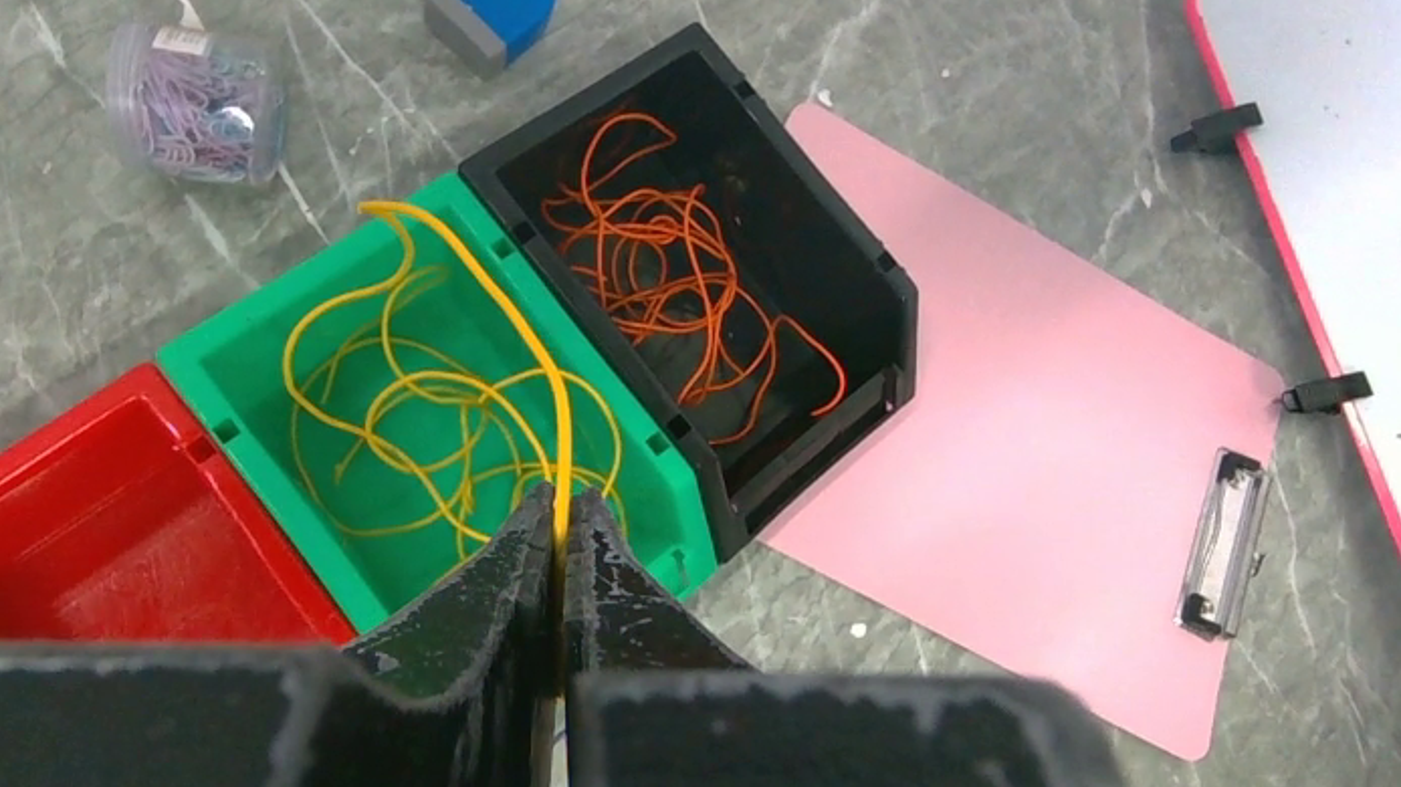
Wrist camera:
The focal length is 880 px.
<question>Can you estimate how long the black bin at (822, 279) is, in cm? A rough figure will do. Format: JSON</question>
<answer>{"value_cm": 18}</answer>
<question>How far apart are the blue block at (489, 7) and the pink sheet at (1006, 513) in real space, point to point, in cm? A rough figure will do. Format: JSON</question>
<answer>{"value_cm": 34}</answer>
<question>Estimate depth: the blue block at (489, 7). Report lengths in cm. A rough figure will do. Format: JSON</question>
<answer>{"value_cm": 40}</answer>
